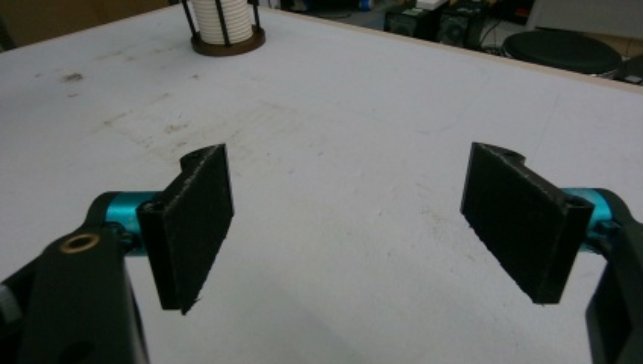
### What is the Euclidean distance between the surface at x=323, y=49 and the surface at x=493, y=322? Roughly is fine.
39 cm

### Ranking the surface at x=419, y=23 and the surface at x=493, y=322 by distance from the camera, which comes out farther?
The surface at x=419, y=23

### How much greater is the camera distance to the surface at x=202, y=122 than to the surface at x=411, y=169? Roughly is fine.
6 cm

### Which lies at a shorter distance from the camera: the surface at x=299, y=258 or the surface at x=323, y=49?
The surface at x=299, y=258

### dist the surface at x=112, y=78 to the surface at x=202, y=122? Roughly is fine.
18 cm

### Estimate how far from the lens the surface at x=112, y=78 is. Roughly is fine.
41 cm

